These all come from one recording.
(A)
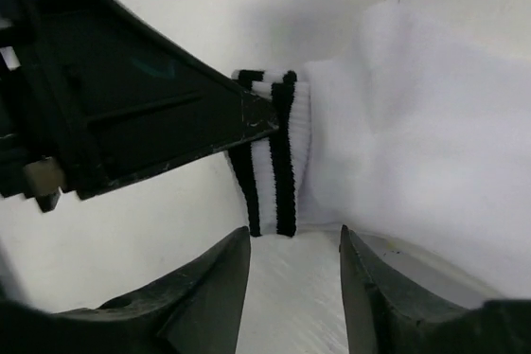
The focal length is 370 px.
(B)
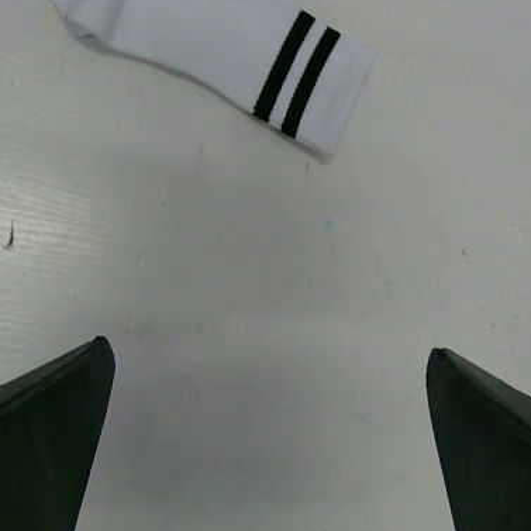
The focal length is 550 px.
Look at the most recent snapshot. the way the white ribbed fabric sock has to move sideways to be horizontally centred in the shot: right.
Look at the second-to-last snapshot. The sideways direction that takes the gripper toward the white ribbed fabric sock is right.
